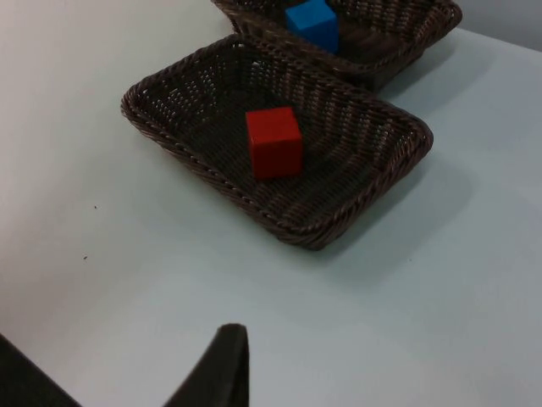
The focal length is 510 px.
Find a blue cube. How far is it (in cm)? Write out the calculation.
Position in the image: (311, 19)
Opposite edges: (291, 31), (337, 24)
Size in pixels = sqrt((337 - 291)^2 + (31 - 24)^2) = 47 px
Actual size: about 5.5 cm
Depth = focal length * actual size / size in pixels = 510 * 5.5 / 47 = 59.7 cm
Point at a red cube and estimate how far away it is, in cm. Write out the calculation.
Position in the image: (275, 142)
Opposite edges: (271, 109), (280, 177)
Size in pixels = sqrt((280 - 271)^2 + (177 - 109)^2) = 69 px
Actual size: about 6.8 cm
Depth = focal length * actual size / size in pixels = 510 * 6.8 / 69 = 50.3 cm
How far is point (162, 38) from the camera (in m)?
0.746
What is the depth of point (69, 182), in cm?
55.8
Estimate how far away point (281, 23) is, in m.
0.721
